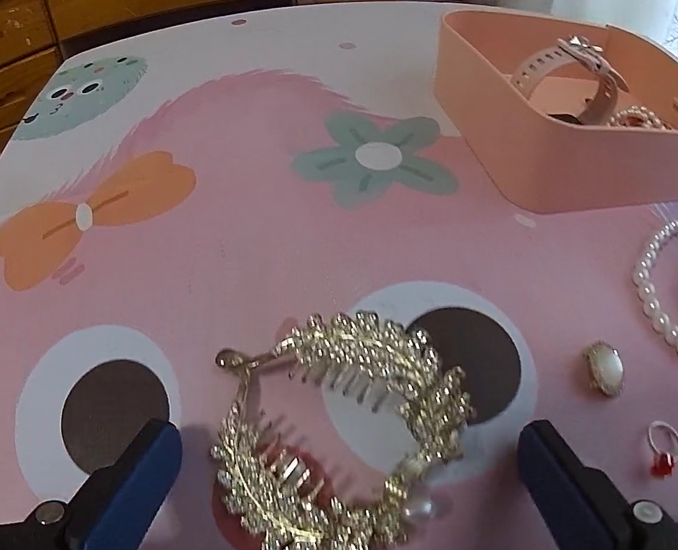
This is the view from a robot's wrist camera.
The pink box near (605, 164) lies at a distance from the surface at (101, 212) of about 22.3 centimetres.
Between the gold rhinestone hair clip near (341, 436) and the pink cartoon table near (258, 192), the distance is 10.8 centimetres.
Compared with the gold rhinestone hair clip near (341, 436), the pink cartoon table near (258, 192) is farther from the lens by 6.2 centimetres.
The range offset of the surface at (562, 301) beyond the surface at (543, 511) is 5.6 centimetres.
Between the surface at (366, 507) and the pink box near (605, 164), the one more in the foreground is the surface at (366, 507).
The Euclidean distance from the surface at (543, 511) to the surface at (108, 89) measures 33.3 centimetres.
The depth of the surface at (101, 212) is 17.5 centimetres.
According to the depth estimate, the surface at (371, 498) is 10.5 centimetres from the camera.
